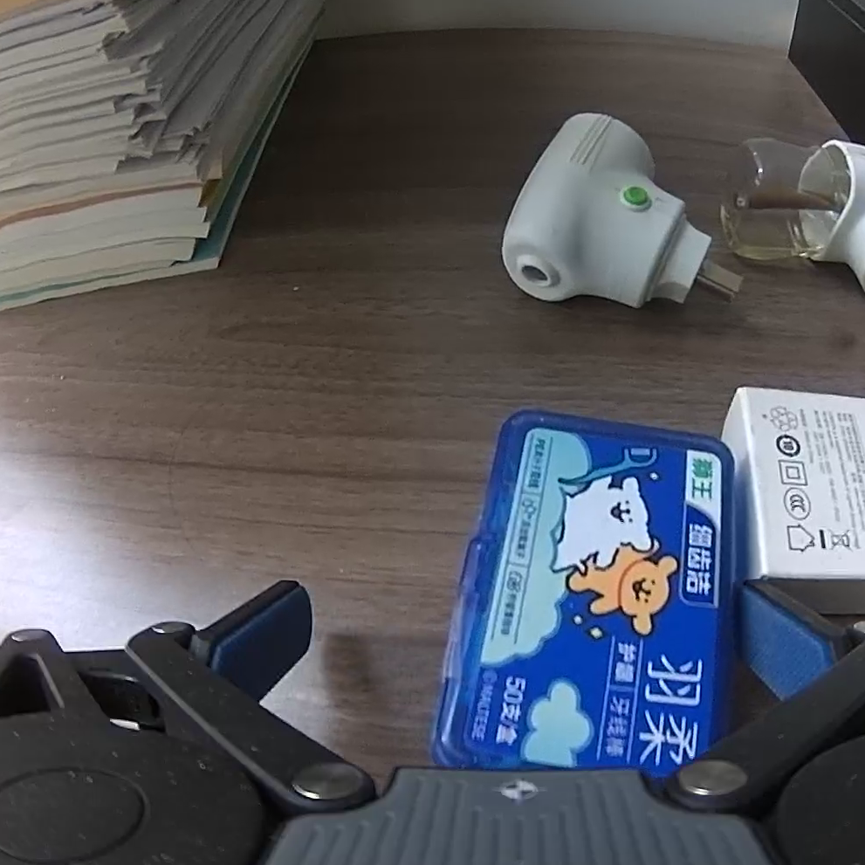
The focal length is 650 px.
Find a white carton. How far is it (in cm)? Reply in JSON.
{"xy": [862, 502], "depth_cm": 14.9}
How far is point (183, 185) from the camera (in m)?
0.208
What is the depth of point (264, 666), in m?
0.113
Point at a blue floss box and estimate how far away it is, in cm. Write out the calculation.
Pixel: (591, 640)
Edges: (459, 583), (730, 622)
Size in the image = √((730 − 459)² + (622 − 583)²) = 274 px
Physical size ≈ 5.7 cm
Distance from the camera = focal length × physical size / size in the image = 650 × 5.7 / 274 = 13.5 cm
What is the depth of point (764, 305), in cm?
22.5
